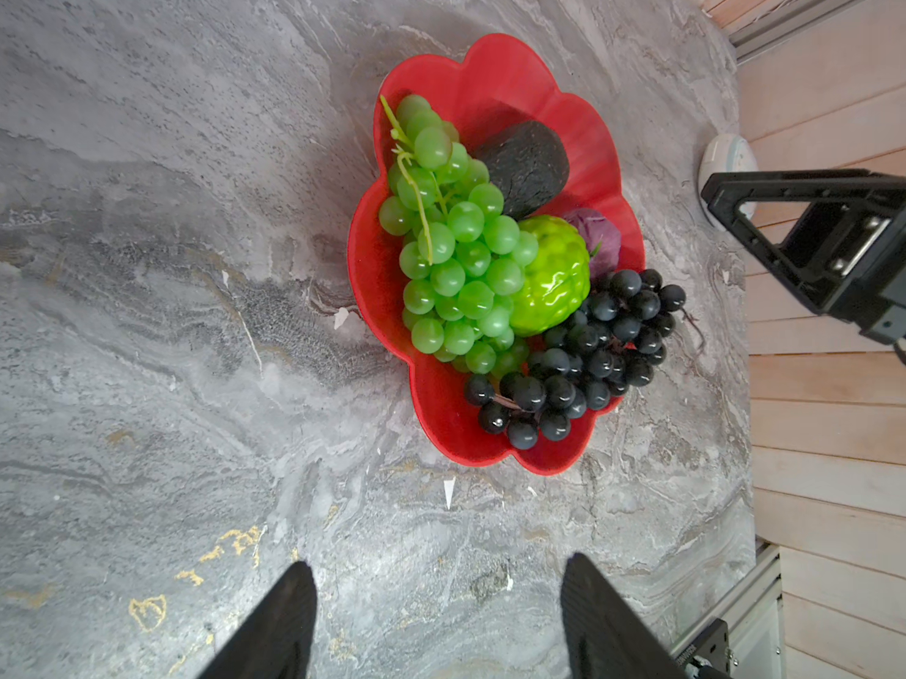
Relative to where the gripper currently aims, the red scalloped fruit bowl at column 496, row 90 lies 36 millimetres to the right and 103 millimetres up.
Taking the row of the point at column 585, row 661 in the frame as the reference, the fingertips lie above it.
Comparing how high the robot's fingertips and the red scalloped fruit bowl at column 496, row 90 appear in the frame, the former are lower.
